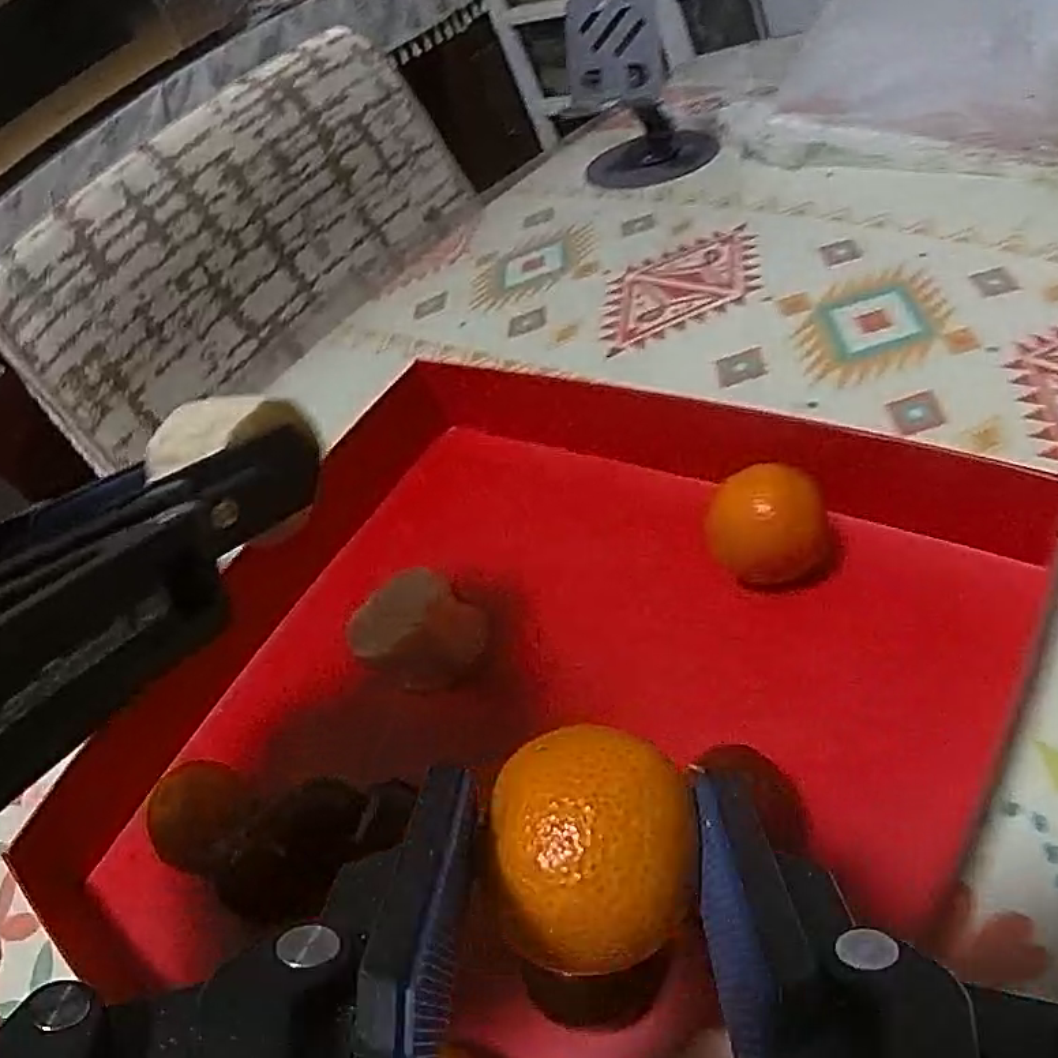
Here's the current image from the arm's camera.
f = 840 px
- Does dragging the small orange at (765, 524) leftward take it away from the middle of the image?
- No
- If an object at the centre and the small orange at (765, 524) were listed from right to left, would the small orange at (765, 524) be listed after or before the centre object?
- Before
